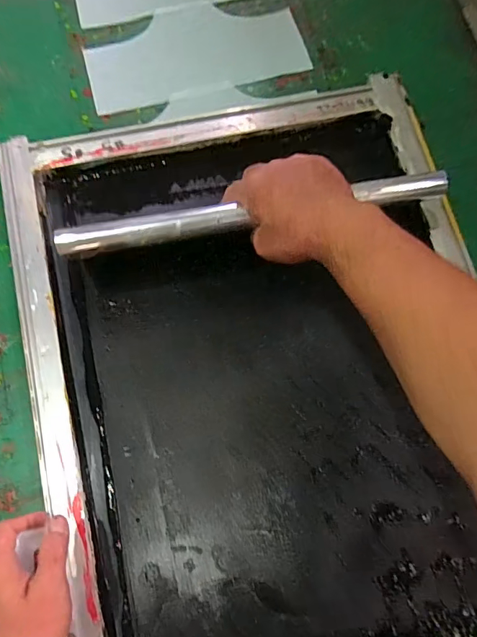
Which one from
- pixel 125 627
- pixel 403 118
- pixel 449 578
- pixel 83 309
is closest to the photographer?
pixel 125 627

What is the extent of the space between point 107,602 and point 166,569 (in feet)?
0.23

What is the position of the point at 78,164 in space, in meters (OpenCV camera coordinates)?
(-0.206, -0.183, 0.579)

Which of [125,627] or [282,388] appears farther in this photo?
[282,388]

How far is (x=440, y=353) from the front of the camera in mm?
313

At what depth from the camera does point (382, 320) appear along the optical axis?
0.36 m

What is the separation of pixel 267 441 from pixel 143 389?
15.7 cm

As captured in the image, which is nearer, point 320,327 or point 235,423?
point 235,423

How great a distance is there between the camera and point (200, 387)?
490 mm

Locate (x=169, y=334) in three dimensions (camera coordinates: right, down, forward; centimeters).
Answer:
(-8.4, 2.7, 51.2)

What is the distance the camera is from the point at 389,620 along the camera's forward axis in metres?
0.39

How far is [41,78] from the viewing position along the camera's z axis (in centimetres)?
66.3

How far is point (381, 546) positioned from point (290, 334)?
0.26m

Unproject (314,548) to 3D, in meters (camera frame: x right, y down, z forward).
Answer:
(0.083, 0.254, 0.422)

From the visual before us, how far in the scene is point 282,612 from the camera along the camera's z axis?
38.7 cm

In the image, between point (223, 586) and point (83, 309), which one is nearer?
point (223, 586)

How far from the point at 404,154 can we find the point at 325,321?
250 mm

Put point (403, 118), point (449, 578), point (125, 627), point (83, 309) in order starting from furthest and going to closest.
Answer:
point (403, 118) → point (83, 309) → point (449, 578) → point (125, 627)

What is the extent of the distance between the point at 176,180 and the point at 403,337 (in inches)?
15.23

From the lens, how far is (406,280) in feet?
1.11

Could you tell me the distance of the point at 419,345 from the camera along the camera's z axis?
0.33 meters

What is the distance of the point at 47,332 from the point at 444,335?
0.40 metres

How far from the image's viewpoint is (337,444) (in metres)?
0.47
